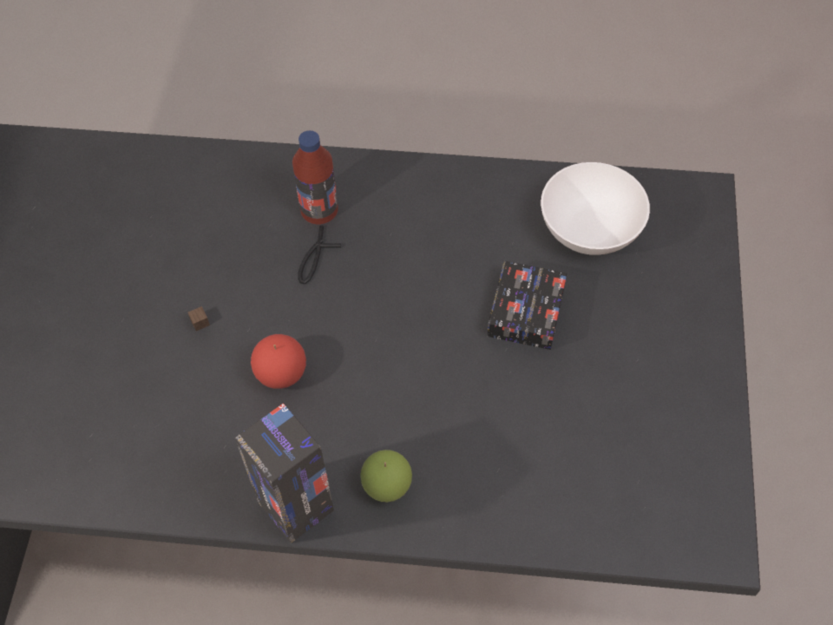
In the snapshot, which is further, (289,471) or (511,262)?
(511,262)

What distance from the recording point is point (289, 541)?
1446 millimetres

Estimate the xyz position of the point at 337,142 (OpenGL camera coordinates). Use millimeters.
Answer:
(-198, 429, -2807)

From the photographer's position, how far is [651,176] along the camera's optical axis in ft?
5.755

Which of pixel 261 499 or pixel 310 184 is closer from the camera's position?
pixel 261 499

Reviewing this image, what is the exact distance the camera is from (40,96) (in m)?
2.901

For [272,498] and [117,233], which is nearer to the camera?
[272,498]

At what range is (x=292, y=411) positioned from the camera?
1.548 meters

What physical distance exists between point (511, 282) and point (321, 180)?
315mm

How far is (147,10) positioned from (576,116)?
1215mm

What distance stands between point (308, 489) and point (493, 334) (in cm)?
38.5

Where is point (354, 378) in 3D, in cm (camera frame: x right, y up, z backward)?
(-8.8, -9.3, -157.4)

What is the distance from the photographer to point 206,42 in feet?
9.829

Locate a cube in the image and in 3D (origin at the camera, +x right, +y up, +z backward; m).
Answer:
[199, 319], at (-0.314, -0.009, -1.603)

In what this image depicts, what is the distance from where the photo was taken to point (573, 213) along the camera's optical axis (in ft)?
5.621

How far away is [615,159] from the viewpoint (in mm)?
2767

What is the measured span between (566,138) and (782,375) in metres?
0.803

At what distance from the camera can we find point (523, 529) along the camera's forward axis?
4.770ft

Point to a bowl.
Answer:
[594, 207]
